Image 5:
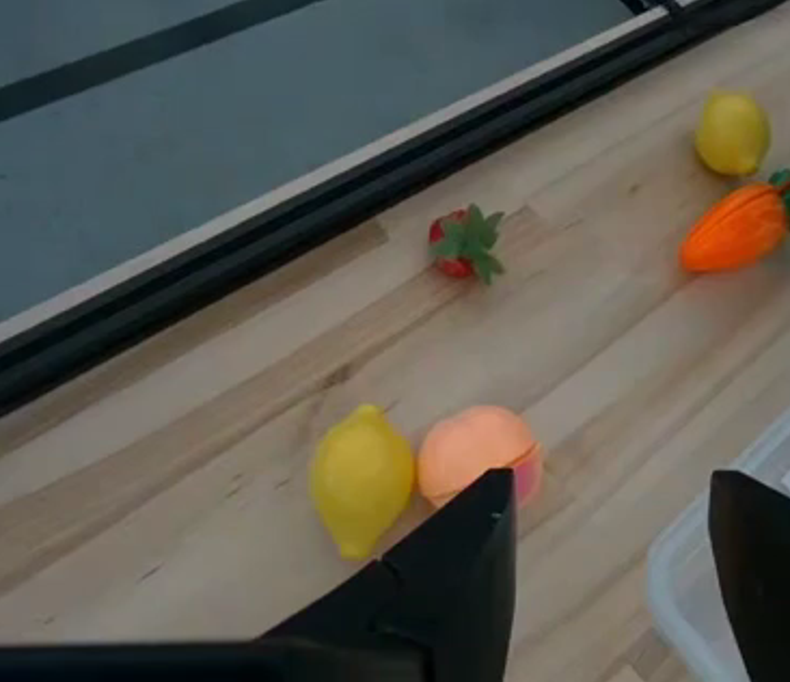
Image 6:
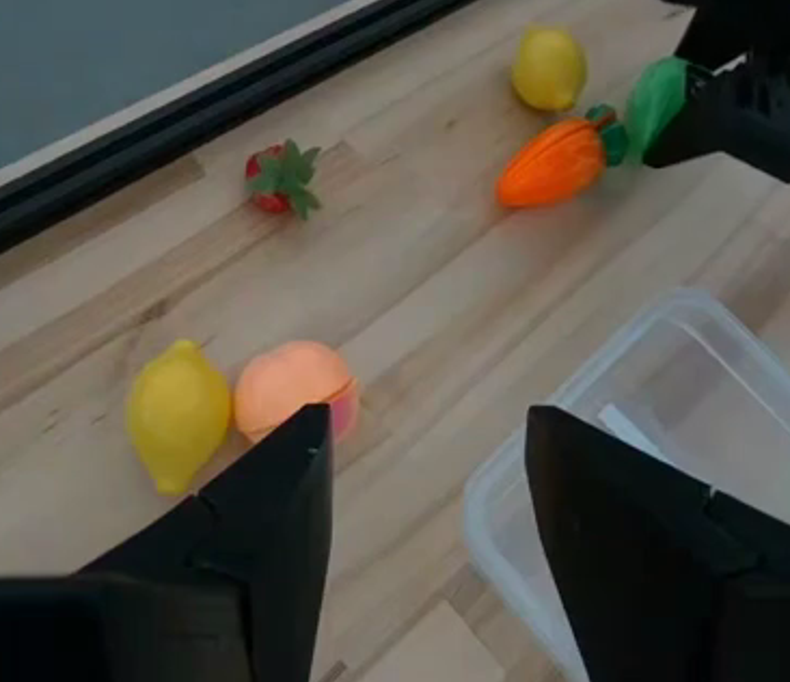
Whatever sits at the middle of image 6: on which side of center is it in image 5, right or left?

Right.

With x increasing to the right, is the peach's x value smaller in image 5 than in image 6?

No.

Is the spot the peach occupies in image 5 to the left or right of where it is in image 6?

Right.

